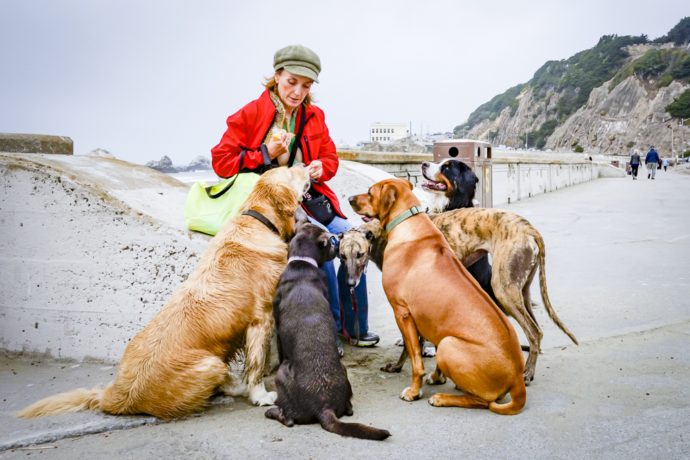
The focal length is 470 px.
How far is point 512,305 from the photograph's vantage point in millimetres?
3221

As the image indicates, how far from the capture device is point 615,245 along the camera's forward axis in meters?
7.91

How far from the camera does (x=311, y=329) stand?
2.64 m

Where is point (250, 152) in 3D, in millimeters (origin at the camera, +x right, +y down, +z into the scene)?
(-708, -586, 3529)

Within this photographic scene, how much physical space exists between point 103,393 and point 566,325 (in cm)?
382

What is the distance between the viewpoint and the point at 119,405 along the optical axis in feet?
9.10

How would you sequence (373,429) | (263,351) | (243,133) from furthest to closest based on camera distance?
1. (243,133)
2. (263,351)
3. (373,429)

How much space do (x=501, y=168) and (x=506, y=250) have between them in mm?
12052

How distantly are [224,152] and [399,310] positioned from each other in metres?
1.74

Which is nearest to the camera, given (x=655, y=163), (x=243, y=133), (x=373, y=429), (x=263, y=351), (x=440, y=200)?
(x=373, y=429)

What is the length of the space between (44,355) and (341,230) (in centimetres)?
268

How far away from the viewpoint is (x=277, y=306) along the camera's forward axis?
2.81m

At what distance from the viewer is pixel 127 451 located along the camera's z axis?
245cm

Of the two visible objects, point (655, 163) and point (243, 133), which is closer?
point (243, 133)

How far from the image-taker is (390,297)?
121 inches

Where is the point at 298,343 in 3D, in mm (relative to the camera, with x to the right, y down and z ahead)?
(-258, 628, 2605)

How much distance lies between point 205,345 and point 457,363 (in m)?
1.45

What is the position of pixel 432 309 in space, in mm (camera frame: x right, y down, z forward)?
(533, 480, 2844)

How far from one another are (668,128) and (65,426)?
3514 inches

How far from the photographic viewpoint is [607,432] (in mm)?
2482

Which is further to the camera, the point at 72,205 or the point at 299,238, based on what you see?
the point at 72,205

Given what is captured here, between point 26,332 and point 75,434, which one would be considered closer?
point 75,434

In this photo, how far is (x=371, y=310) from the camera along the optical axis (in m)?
4.98
